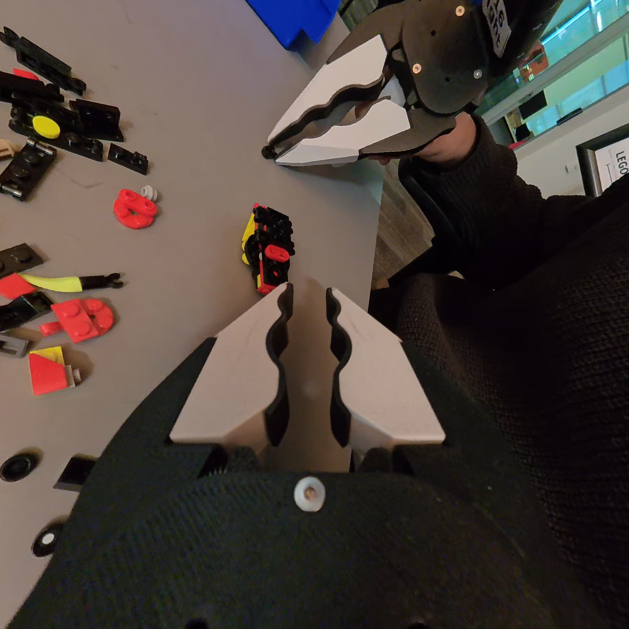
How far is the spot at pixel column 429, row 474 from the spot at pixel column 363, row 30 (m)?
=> 0.26
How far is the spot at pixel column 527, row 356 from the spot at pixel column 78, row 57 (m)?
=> 0.31
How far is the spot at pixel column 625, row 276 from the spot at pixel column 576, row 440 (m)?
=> 0.11
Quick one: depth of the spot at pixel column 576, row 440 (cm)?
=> 14
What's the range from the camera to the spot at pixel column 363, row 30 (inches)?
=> 7
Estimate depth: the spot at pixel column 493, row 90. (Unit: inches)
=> 151
